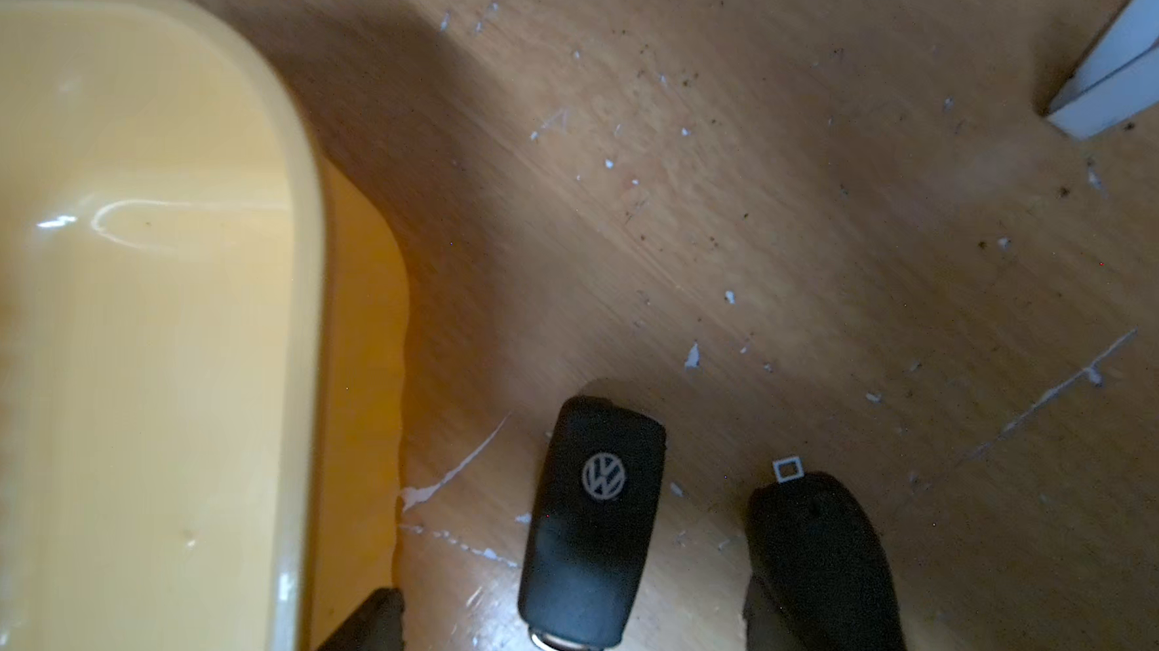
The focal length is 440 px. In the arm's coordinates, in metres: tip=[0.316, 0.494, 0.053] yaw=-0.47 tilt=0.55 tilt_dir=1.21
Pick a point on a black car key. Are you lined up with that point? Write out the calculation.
Black car key: at (598, 512)
Going straight down, the gripper lands at: (572, 565)
Error right in the image ≈ 0.008 m
Error up in the image ≈ 0.014 m
Image right, in the arm's axes = (cos(yaw), sin(yaw)) = (cos(-0.47), sin(-0.47)) = (0.892, -0.453)
Image up, in the arm's axes = (-sin(yaw), cos(yaw)) = (0.453, 0.892)
Move = error right × image right + error up × image up = 0.008 × (0.892, -0.453) + 0.014 × (0.453, 0.892) = (0.013, 0.009) m
New position = tip + move = (0.316, 0.494) + (0.013, 0.009) = (0.329, 0.503) m
Distance to move = √(0.013² + 0.009²) = 0.016 m
Lined up (within 0.02 m)? 0.016 < 0.02, so yes
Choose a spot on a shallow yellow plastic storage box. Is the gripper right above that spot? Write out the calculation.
Shallow yellow plastic storage box: at (303, 241)
Going straight down, the gripper lands at: (572, 565)
Error right in the image ≈ -0.048 m
Error up in the image ≈ 0.070 m
Image right, in the arm's axes = (cos(yaw), sin(yaw)) = (cos(-0.47), sin(-0.47)) = (0.892, -0.453)
Image up, in the arm's axes = (-sin(yaw), cos(yaw)) = (0.453, 0.892)
Move = error right × image right + error up × image up = -0.048 × (0.892, -0.453) + 0.070 × (0.453, 0.892) = (-0.011, 0.084) m
New position = tip + move = (0.316, 0.494) + (-0.011, 0.084) = (0.305, 0.578) m
Distance to move = √((-0.011)² + 0.084²) = 0.085 m
Lined up (within 0.02 m)? 0.085 ≥ 0.02, so no
